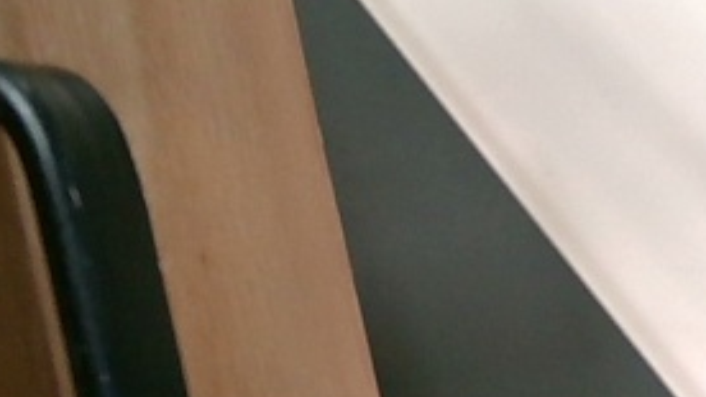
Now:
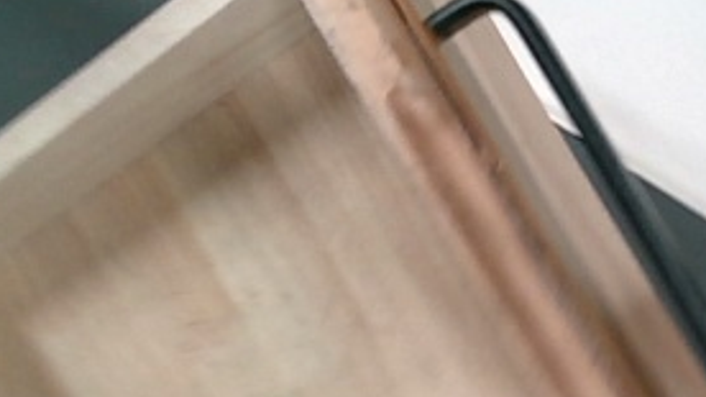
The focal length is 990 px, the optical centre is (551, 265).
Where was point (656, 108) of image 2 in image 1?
[677, 231]
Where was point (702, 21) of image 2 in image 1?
out of view
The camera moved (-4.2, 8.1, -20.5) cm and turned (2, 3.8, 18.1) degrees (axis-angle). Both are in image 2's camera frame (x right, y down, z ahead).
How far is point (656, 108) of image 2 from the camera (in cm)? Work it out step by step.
Match in image 1: (677, 231)
Lens distortion: small
Without the rotation = (677, 231) rotated by (-2, -3.8, -18.1) degrees = (600, 238)
Parallax in y = 238 − 108 = 130 px
Pixels from centre = 238 − 265 = -27 px
Depth = (focal length × move down − pixels from centre × move ahead) ÷ parallax = (990 × 8.1 − (-27) × (-20.5)) ÷ 130 = (8019 − 553.5) ÷ 130 = 7465.5 ÷ 130 = 57.4 cm
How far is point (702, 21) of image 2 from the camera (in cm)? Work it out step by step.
Match in image 1: out of view, so can't triangulate
Estimated depth ≈ 55.9 cm
